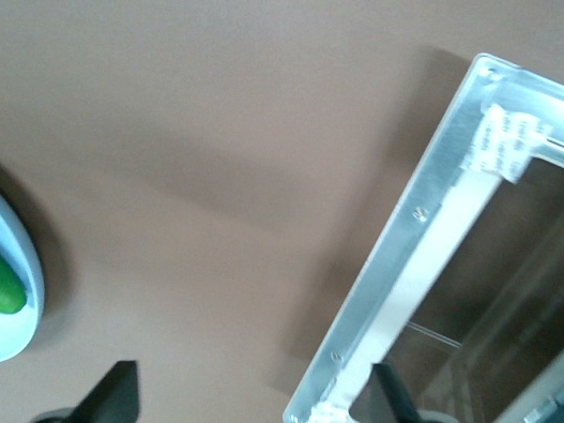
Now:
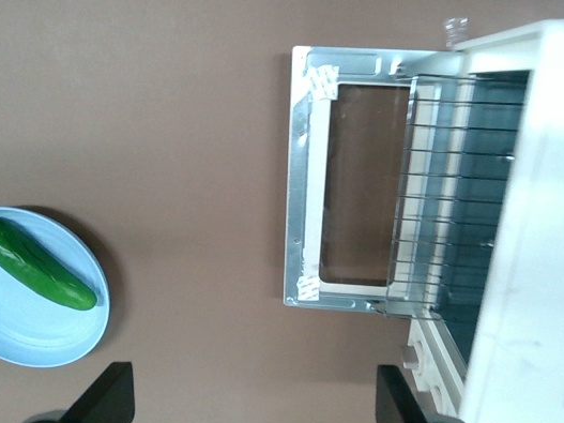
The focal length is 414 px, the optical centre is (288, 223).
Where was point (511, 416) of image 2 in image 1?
out of view
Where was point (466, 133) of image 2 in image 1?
out of view
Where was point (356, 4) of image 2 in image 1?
out of view
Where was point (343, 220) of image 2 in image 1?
[415, 338]
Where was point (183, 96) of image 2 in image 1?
[238, 62]
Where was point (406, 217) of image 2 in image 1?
[525, 398]
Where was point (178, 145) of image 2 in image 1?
[203, 137]
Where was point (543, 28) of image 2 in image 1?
out of view
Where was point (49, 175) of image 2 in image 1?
out of view
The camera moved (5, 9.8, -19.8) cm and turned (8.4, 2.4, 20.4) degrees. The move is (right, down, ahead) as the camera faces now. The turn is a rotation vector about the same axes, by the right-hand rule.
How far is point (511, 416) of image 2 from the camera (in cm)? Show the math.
Match in image 1: out of view, so can't triangulate
Estimated depth ~ 32.5 cm
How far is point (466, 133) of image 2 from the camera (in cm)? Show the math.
Match in image 1: out of view, so can't triangulate
Estimated depth ~ 41.4 cm
